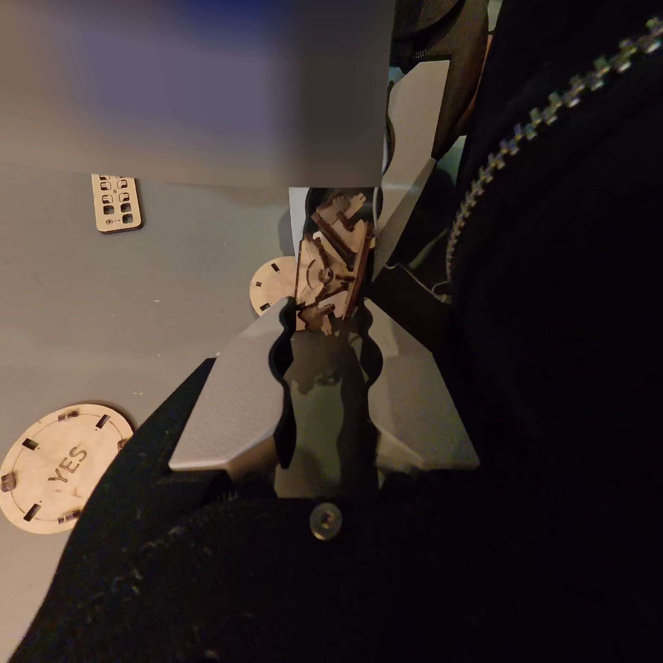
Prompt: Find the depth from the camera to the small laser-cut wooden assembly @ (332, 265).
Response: 13 centimeters.

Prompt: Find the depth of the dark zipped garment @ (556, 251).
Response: 5 centimeters.

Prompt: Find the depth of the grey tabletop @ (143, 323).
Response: 16 centimeters.

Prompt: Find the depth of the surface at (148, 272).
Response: 17 centimeters.

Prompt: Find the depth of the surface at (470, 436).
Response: 7 centimeters.

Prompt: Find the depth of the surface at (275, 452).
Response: 7 centimeters.

